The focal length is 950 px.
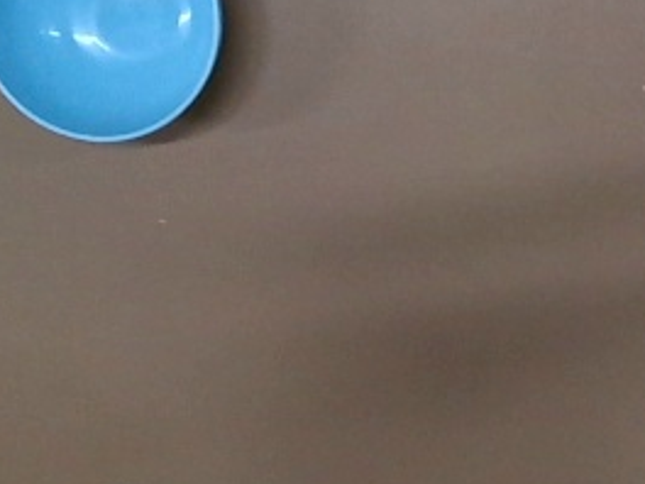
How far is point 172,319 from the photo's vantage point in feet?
2.033

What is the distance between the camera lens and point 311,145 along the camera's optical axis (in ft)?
1.888

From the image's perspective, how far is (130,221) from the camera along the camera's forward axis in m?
0.609

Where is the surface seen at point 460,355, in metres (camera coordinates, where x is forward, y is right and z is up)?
(0.590, 0.086, -0.070)

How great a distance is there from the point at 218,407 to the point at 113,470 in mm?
83

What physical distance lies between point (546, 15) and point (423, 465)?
0.291m

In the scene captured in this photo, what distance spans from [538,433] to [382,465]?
3.99 inches

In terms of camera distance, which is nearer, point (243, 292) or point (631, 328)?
point (631, 328)

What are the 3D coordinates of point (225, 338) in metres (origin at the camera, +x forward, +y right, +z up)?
(0.616, -0.057, -0.059)

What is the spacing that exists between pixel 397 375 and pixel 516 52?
21.3 cm

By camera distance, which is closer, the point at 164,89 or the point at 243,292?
the point at 164,89

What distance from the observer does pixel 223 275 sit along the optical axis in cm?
60.6

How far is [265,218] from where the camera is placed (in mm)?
592

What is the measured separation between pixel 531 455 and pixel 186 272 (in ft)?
0.798

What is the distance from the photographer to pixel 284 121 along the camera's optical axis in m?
0.575

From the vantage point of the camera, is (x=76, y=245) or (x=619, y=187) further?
(x=76, y=245)

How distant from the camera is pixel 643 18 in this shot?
518mm

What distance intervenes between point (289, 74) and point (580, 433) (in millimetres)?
285

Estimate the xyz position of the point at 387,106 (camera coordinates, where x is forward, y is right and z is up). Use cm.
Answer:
(56.1, 3.9, 8.0)

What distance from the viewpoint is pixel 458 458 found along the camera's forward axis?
1.989 ft

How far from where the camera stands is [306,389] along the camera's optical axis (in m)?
0.614
